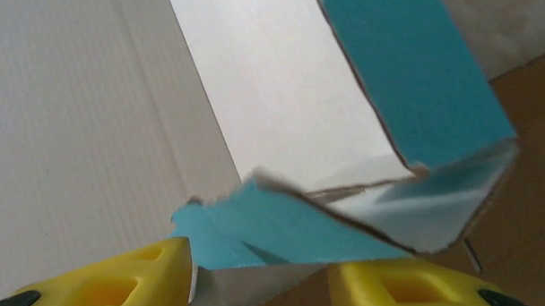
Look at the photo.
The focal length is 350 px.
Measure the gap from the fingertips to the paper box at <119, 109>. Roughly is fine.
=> Something like 12 centimeters.
